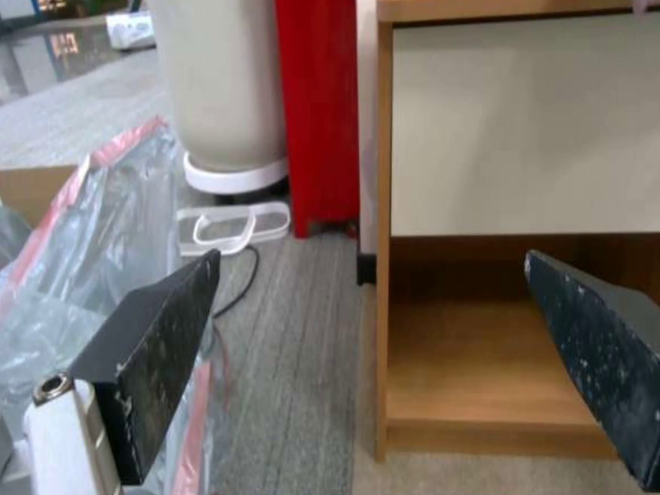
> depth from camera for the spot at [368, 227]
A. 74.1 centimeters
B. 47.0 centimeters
A
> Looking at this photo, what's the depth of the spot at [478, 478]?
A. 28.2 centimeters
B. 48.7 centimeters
B
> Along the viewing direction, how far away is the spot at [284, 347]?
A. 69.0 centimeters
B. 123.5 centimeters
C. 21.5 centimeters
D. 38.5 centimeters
A
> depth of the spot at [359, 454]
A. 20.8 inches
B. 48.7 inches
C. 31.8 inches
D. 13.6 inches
A
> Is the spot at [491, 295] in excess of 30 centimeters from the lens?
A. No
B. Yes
B
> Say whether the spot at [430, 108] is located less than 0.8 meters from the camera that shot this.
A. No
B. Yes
B
